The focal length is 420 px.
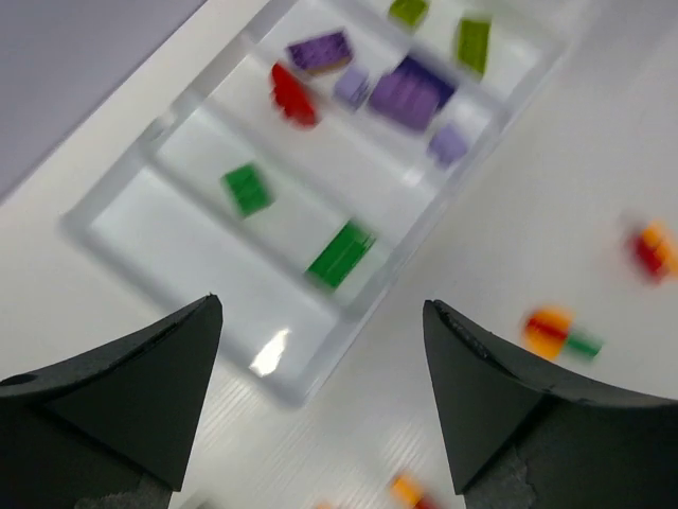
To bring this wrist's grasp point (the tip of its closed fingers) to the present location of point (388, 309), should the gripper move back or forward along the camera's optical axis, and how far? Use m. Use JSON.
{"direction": "forward", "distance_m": 0.246}

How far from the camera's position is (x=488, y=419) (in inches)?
3.56

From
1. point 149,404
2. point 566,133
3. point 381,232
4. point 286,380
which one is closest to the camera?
point 149,404

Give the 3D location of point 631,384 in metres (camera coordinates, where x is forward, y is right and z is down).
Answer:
(0.391, 0.281, 0.121)

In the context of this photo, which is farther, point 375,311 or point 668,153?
point 668,153

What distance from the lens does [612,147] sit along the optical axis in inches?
17.04

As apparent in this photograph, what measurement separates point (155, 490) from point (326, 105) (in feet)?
1.232

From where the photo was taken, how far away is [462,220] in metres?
0.413

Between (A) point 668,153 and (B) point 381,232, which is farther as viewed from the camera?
(A) point 668,153

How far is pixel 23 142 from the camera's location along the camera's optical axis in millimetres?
378

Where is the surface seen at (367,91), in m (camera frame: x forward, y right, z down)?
(0.418, 0.030, -0.167)

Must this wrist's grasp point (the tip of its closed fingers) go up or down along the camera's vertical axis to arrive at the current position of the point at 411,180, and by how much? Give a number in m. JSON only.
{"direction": "up", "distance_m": 0.094}

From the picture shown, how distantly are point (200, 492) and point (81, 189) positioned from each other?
12.08 inches

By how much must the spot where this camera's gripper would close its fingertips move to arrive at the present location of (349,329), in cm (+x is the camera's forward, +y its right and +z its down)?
(23.6, 1.7, 4.9)

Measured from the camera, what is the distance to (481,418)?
95 mm

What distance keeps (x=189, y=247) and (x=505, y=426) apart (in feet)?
1.188

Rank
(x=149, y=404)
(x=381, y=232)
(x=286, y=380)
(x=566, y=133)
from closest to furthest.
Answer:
(x=149, y=404), (x=286, y=380), (x=381, y=232), (x=566, y=133)

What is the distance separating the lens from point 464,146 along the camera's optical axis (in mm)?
387

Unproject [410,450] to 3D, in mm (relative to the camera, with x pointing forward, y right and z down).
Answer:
(374, 66, 175)

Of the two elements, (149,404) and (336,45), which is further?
(336,45)

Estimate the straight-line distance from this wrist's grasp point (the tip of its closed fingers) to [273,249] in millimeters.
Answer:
255

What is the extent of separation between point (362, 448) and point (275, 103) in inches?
13.25

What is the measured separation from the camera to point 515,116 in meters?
0.403

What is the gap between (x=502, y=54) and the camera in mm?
444

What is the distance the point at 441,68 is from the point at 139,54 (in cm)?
30.9

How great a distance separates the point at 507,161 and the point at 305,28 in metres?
0.256

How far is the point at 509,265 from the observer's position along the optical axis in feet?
1.335
